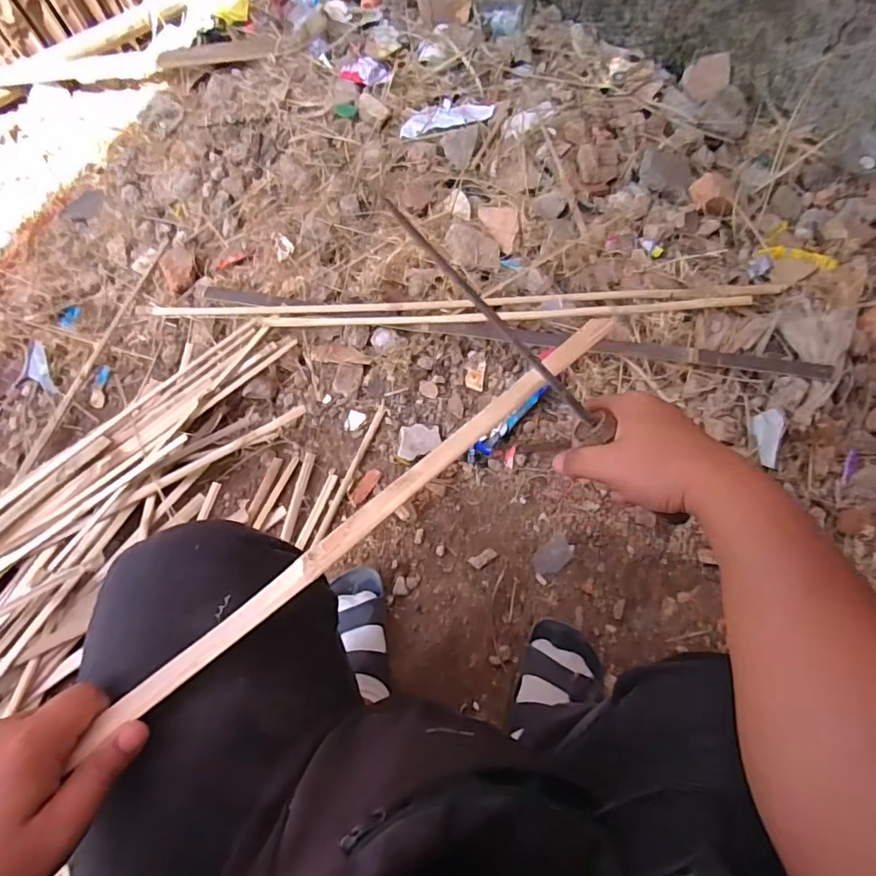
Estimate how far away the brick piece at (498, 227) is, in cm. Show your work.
Edges: (507, 205), (507, 255)
Actual span ≈ 8.8 cm
Span in the image = 255 − 205 = 50 px
Focal length ≈ 520 px
Depth = focal length × actual span ÷ span in the image = 520 × 8.8 ÷ 50 = 91.5 cm
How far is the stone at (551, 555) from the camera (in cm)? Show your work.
Edges: (536, 573), (570, 544)
Actual span ≈ 6.7 cm
Span in the image = √((570 − 536)² + (573 − 544)²) = 45 px
Depth = focal length × actual span ÷ span in the image = 520 × 6.7 ÷ 45 = 77.4 cm
